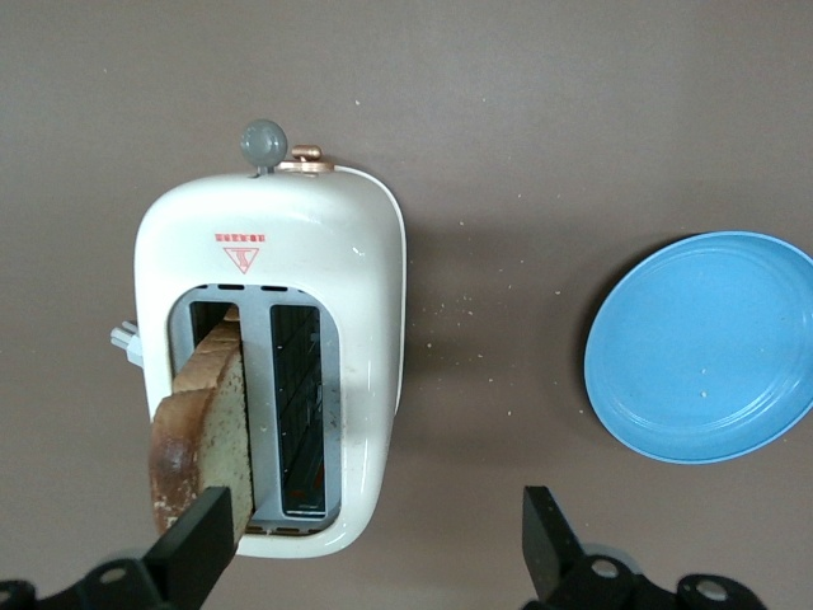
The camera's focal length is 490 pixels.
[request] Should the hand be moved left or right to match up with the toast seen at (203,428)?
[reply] left
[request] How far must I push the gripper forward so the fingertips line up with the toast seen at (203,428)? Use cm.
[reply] 4.7
